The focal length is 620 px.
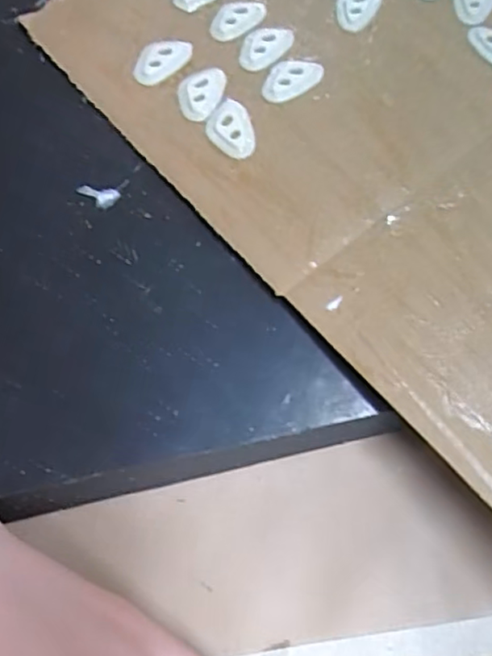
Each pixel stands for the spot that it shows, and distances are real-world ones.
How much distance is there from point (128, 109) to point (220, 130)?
0.04 metres

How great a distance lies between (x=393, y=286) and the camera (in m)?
0.20

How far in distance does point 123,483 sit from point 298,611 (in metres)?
0.07

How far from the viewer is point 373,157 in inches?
8.85

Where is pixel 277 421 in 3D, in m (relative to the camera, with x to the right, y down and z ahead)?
(0.010, 0.030, 0.196)

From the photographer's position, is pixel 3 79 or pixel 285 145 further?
pixel 3 79

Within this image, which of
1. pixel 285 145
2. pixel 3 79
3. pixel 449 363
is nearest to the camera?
pixel 449 363

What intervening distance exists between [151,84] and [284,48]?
0.06 meters

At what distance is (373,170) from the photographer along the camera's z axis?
22.3 cm

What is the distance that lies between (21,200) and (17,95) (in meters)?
0.05

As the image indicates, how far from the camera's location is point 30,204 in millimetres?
224

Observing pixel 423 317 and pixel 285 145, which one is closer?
pixel 423 317

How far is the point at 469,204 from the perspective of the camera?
214 mm

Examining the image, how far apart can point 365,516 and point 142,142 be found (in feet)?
0.51

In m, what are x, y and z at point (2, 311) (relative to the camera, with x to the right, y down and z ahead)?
(-0.081, -0.006, 0.211)

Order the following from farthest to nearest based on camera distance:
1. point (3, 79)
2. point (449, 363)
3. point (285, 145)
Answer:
point (3, 79) → point (285, 145) → point (449, 363)

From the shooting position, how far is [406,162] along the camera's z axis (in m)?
0.22

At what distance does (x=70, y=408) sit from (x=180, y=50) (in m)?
0.14

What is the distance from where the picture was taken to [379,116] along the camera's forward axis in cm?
23.1

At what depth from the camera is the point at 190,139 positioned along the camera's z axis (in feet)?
0.76

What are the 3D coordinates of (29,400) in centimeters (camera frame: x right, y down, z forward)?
(-6.8, 2.3, 19.8)

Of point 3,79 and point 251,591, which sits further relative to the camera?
point 3,79

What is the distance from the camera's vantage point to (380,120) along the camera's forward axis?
0.757ft
